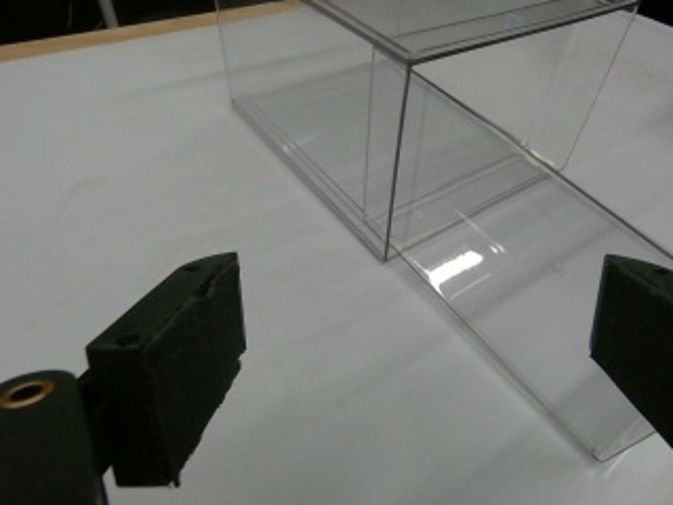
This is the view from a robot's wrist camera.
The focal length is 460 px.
Using depth, how far is the point at (154, 274) from the point at (47, 28)? Reply in plain English. Straight line: 39.2 inches.
In this picture, how far from the camera is the point at (369, 312)? Reply in plain English. About 8.8 inches from the camera.
Tell me the distance between the point at (354, 350) and the point at (398, 337). Reply in plain English. 0.9 inches or so.
What depth does the camera see the point at (47, 28) at? Reply in plain English. Estimated at 38.2 inches.
Which lies at a shorter distance from the camera: the point at (9, 74) or the point at (287, 142)? Reply in plain English. The point at (287, 142), I think.
The point at (9, 74) and the point at (369, 312): distance? Reply in plain English. 13.7 inches
Is the point at (354, 350) less than 10 inches out from the lens? Yes
